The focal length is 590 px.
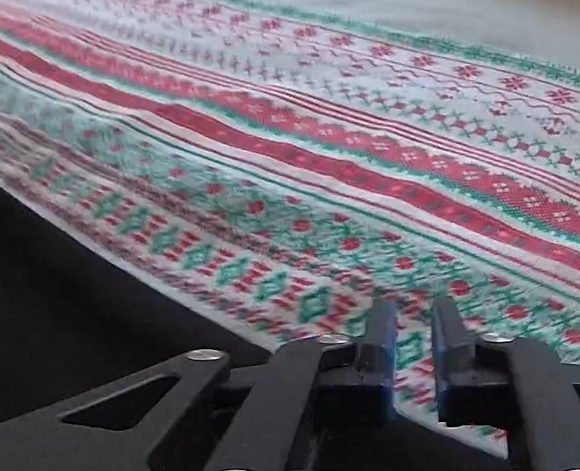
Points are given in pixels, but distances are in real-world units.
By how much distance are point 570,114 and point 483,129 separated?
0.051 m

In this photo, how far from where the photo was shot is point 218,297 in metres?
0.202

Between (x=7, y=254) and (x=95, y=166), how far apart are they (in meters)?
0.061

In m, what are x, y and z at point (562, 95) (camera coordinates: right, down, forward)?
(0.143, -0.074, 0.282)

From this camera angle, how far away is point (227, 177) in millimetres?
249

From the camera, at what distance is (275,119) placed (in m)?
0.281

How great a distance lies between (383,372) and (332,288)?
106mm

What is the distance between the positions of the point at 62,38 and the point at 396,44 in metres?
0.235

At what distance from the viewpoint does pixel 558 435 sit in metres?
0.063

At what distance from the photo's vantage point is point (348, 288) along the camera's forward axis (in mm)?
199

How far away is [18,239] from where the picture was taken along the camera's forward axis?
0.754 ft

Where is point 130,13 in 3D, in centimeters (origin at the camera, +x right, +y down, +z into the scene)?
(-12.4, -15.8, 40.4)

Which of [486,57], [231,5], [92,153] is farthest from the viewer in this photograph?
[231,5]

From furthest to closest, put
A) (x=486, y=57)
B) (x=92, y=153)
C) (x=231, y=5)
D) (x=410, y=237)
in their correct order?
(x=231, y=5)
(x=486, y=57)
(x=92, y=153)
(x=410, y=237)

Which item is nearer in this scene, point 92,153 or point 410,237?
point 410,237

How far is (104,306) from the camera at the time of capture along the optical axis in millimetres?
202

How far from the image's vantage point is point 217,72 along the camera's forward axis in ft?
1.054

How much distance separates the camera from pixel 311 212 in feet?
0.750

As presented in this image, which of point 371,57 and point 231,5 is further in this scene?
point 231,5

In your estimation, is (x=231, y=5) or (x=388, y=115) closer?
(x=388, y=115)

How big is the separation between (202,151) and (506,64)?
0.585 ft

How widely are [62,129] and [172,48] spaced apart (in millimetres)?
97

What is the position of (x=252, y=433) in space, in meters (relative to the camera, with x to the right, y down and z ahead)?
(-0.005, 0.025, 0.071)
